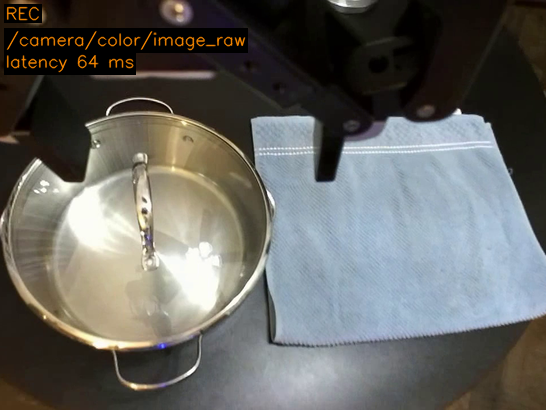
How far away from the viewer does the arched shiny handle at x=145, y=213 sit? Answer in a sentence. Looking through the camera, the arched shiny handle at x=145, y=213 is about 36.1 cm away.
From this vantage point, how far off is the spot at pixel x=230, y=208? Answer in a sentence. Looking through the camera, the spot at pixel x=230, y=208 is about 55.1 cm away.
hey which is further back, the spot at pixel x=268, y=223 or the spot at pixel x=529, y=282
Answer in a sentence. Between the spot at pixel x=268, y=223 and the spot at pixel x=529, y=282, the greater distance from the camera belongs to the spot at pixel x=529, y=282.
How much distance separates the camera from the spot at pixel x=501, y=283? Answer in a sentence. Along the camera's viewing axis, the spot at pixel x=501, y=283 is 59.6 cm out.
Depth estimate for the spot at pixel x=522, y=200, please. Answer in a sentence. From the viewpoint of this photo, the spot at pixel x=522, y=200 is 67.3 cm away.
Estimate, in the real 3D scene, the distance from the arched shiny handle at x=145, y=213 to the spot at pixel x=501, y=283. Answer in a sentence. Between the arched shiny handle at x=145, y=213 and the spot at pixel x=501, y=283, the distance is 50.9 cm.
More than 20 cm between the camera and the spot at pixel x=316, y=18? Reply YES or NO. NO
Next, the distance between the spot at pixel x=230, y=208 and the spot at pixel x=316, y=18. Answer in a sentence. The vector from the spot at pixel x=230, y=208 to the spot at pixel x=316, y=18 has a length of 45.8 cm.
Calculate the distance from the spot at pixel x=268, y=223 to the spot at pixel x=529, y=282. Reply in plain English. Straight-line distance, the spot at pixel x=268, y=223 to the spot at pixel x=529, y=282: 42.8 cm.
